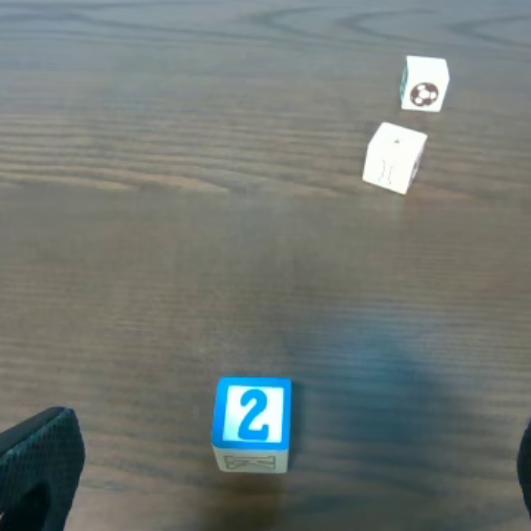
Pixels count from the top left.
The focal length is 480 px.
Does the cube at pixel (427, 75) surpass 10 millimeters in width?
yes
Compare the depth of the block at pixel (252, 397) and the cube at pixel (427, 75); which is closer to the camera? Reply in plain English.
The block, by the look of it.
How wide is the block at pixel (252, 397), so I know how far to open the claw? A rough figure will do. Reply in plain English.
29 millimeters wide.
